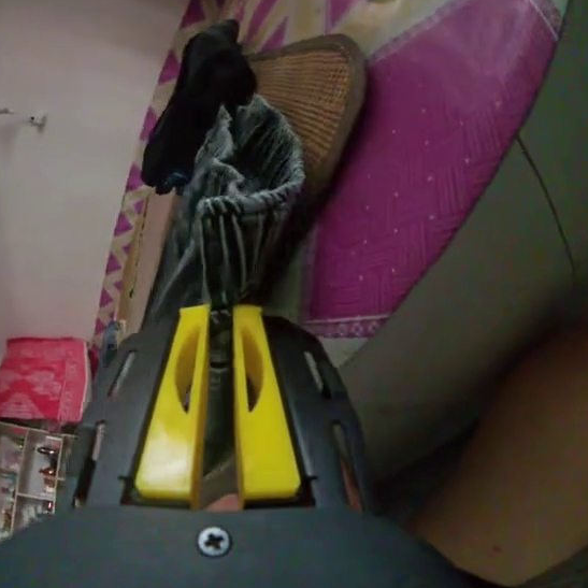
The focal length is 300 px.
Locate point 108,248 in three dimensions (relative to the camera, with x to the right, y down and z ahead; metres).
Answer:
(-1.510, -0.393, 2.181)

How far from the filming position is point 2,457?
69.15 inches

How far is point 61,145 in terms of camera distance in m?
1.522

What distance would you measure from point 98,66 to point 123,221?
115.9cm

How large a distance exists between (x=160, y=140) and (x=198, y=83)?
128 mm

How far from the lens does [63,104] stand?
1360 mm

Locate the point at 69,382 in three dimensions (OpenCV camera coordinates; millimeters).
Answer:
(-2183, 877, 2375)

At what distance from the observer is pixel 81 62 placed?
1.246 meters

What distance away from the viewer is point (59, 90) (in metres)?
1.290

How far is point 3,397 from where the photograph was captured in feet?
6.339

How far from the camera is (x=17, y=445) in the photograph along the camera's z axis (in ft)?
6.357

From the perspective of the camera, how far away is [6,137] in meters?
1.283

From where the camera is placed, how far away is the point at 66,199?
1.774m

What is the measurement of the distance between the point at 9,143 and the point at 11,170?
20.9 centimetres

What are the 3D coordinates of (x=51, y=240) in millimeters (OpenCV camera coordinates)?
(-1928, -469, 1919)

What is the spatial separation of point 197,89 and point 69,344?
3.239 m
